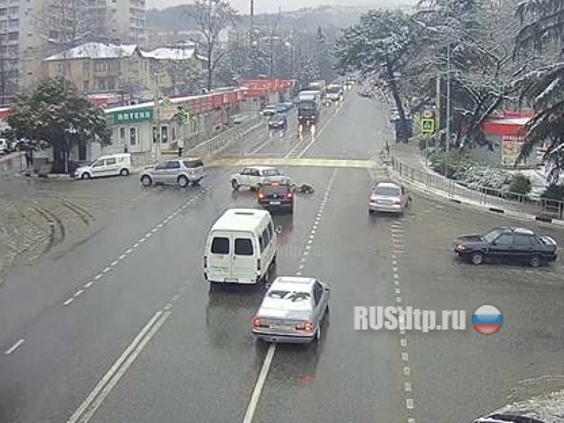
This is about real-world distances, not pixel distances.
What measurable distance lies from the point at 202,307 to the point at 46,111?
1282 inches

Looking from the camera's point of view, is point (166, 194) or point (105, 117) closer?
point (166, 194)

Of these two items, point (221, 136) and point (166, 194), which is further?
point (221, 136)

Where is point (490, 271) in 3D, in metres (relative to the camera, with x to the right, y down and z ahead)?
(6.86, 1.99, 28.50)

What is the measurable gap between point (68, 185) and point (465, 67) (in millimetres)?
28322

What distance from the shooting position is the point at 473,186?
47.0 meters

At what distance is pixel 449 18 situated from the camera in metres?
61.2

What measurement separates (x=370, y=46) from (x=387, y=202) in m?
32.9

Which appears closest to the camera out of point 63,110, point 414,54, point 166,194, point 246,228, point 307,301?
point 307,301

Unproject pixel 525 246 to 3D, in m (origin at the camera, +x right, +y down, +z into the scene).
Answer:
(8.28, 1.17, 29.37)

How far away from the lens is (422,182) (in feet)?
165

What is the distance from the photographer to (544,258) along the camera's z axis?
29481 mm

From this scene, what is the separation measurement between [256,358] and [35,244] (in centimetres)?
1571

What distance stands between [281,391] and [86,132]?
3947 cm

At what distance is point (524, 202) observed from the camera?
4330cm

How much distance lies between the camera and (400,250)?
31.5m

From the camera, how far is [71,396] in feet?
56.6

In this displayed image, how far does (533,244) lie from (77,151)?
3709cm

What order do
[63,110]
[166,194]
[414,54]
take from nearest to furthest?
[166,194] → [63,110] → [414,54]

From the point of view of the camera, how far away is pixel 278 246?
3189 cm

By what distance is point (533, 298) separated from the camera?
25154 millimetres

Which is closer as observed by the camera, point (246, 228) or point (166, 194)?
point (246, 228)

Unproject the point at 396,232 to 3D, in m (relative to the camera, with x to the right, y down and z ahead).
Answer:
(4.61, 0.84, 34.91)
